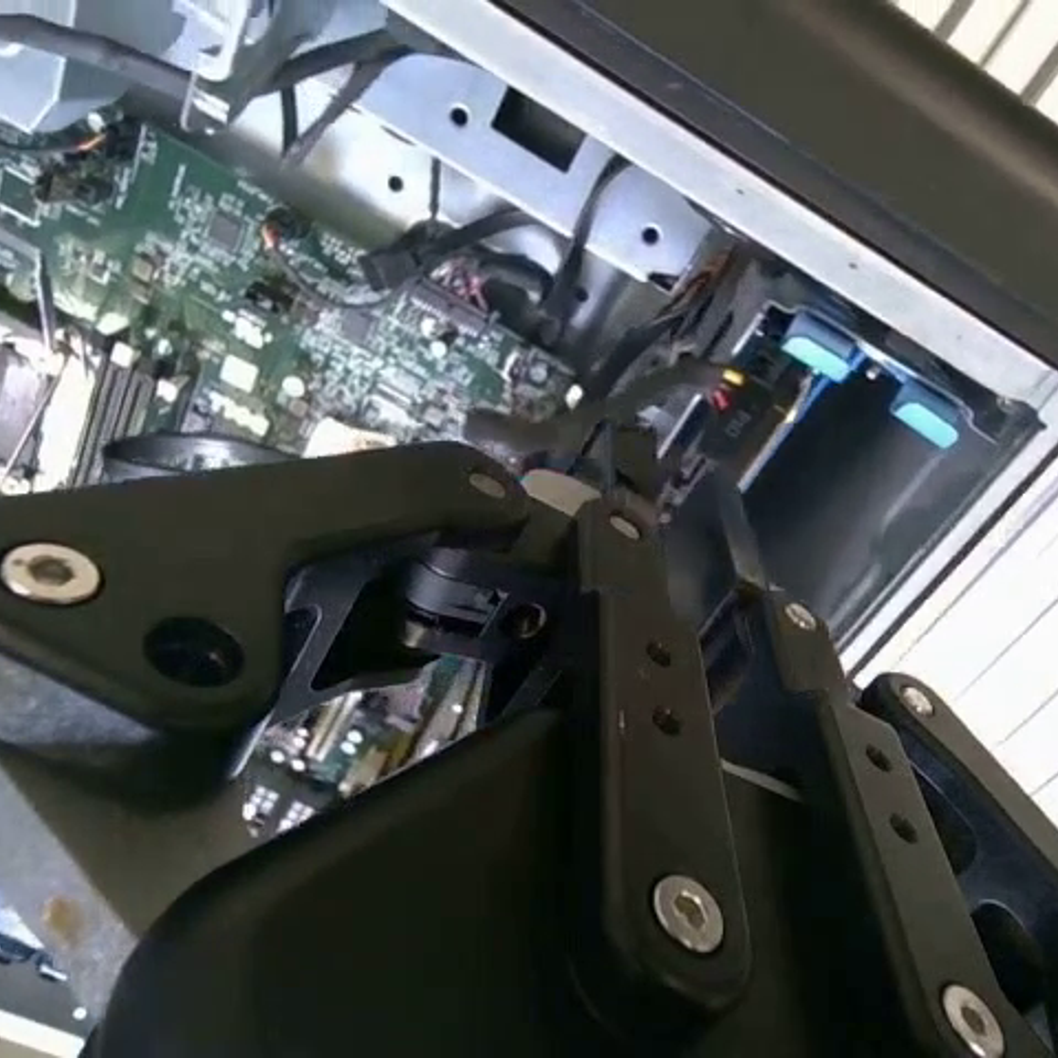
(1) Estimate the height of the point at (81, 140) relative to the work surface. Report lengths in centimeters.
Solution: ~1.8 cm
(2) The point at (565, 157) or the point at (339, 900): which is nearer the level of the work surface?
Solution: the point at (565, 157)
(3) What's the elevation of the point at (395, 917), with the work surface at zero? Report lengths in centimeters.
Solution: ~31.2 cm
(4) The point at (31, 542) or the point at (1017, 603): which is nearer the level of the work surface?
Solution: the point at (1017, 603)
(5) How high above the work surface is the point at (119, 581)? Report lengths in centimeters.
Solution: ~29.5 cm
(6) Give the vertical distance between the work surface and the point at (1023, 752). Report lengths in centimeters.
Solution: ~0.0 cm
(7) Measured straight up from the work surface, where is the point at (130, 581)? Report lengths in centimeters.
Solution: ~29.5 cm
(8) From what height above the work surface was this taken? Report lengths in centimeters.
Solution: ~35.2 cm
